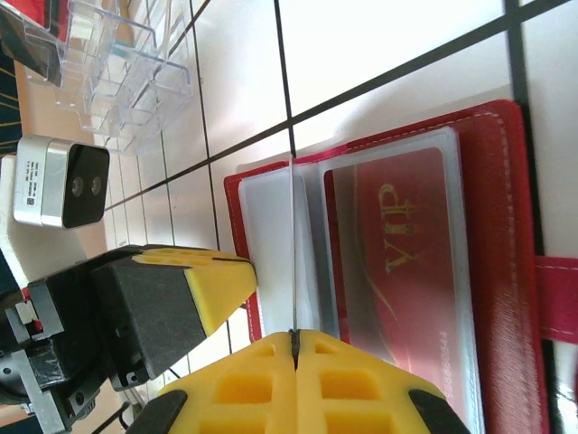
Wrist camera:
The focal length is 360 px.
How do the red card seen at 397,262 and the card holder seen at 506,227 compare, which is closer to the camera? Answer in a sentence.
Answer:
I'd say the card holder.
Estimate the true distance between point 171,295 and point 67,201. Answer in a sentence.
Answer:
I get 6.8cm.
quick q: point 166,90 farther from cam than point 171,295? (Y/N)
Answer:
Y
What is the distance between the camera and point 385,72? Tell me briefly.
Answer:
12.5cm or so.
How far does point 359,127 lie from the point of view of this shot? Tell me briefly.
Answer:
About 13.7cm.
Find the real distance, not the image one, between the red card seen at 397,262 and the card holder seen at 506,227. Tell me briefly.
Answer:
Around 3.3cm, point to point.
